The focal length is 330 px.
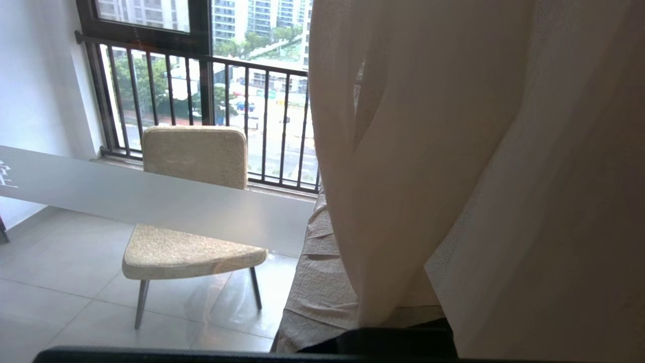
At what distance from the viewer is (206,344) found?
1415 millimetres

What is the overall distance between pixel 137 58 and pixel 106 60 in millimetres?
210

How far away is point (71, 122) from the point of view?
2011mm

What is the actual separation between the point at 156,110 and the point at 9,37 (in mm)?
715

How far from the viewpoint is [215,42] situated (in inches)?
70.09

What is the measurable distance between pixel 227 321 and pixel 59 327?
0.717 meters

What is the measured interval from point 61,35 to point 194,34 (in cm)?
74.8

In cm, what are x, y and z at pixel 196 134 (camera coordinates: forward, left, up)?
(156.7, 63.4, 25.6)

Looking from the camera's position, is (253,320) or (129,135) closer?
(253,320)

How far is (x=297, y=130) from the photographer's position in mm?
1872

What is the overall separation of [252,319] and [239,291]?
18.0 cm

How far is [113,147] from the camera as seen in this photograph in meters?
2.171

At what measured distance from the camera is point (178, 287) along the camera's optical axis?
1.637 meters

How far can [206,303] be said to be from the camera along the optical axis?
159.2 centimetres

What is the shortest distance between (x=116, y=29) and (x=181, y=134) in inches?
33.60

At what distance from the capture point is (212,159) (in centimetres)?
163.6

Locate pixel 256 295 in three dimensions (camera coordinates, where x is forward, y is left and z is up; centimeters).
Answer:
(164.1, 36.0, -54.6)

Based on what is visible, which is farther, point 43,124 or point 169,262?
point 43,124

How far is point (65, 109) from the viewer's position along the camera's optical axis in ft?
6.408

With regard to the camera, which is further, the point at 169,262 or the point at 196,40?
the point at 196,40

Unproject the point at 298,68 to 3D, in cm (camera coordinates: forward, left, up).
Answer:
(175.2, 15.9, 64.4)
